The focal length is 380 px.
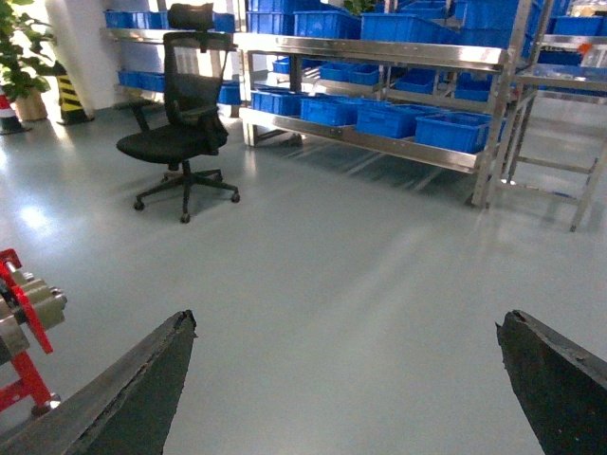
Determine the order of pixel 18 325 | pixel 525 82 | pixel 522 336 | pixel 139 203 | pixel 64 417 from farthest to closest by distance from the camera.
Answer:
1. pixel 139 203
2. pixel 525 82
3. pixel 18 325
4. pixel 522 336
5. pixel 64 417

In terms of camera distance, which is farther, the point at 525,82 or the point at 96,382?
the point at 525,82

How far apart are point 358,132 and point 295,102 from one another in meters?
0.619

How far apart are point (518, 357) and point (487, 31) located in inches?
106.07

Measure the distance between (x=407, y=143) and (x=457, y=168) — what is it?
33.4 cm

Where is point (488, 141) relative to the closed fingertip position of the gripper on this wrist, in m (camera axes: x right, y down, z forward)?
(1.010, -0.554, 2.056)

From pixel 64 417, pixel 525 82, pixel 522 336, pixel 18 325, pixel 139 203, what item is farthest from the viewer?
pixel 139 203

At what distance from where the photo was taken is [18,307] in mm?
467

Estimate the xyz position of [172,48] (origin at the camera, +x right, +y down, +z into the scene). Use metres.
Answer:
(-0.830, -1.126, 2.289)

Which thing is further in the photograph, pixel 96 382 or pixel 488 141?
pixel 488 141

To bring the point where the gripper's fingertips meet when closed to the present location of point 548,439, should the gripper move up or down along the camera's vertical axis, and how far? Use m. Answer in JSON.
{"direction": "down", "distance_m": 0.022}

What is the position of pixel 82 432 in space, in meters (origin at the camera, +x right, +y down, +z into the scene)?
(-0.037, 0.032, 0.061)

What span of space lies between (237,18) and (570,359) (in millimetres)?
3250

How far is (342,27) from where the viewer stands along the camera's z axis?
2335mm

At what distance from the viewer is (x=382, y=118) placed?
2431 millimetres

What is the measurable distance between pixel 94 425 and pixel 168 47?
8.582ft

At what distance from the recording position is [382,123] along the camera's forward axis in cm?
244.3

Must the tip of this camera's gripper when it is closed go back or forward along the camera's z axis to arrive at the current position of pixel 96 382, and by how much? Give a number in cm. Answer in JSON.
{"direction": "back", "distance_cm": 2.9}

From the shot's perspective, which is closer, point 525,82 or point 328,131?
point 525,82

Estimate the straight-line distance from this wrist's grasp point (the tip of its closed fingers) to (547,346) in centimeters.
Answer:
4.7

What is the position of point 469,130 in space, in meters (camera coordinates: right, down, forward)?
(0.887, -0.580, 2.102)

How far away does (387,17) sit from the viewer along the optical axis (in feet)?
7.072

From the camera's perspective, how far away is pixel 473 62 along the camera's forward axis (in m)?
1.923

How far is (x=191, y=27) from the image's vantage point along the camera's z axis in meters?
2.148

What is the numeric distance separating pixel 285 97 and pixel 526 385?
9.479ft

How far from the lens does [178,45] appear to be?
7.428 ft

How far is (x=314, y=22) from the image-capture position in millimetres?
2372
